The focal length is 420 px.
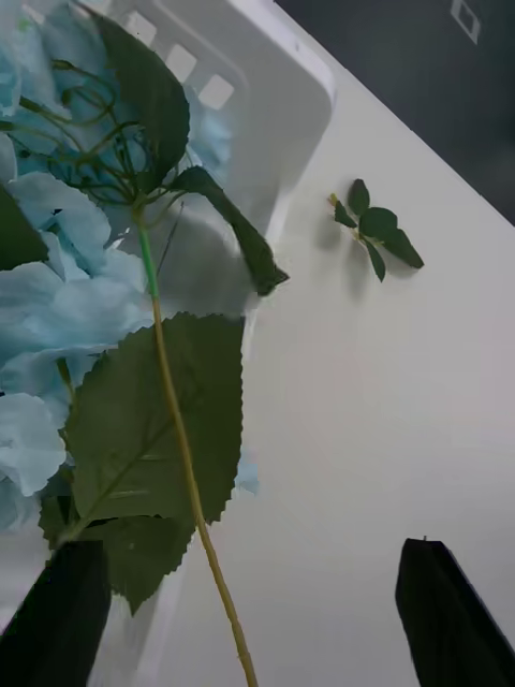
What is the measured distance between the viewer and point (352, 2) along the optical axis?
5.142 feet

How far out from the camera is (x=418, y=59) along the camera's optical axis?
1.759 m

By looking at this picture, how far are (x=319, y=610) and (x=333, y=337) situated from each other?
9.04 inches

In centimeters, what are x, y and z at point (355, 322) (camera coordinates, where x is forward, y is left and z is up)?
(39.7, -9.4, 2.0)

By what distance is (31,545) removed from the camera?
23.3cm

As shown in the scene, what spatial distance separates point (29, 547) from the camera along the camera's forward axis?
0.763 ft

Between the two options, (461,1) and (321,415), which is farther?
(461,1)

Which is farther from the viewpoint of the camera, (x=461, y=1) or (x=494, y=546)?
(x=461, y=1)

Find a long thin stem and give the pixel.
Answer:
(182,451)

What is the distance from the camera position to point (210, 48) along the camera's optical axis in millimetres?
231

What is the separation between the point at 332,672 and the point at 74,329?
1.185 feet

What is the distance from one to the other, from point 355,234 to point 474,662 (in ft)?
1.213

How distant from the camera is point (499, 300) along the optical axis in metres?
0.537

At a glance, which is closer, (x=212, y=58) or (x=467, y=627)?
(x=467, y=627)

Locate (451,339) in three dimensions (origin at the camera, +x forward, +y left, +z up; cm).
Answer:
(47.4, -22.1, 0.5)

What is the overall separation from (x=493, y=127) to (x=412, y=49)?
0.618 metres

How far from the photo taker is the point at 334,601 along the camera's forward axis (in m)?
0.354

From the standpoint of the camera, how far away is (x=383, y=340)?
1.361ft
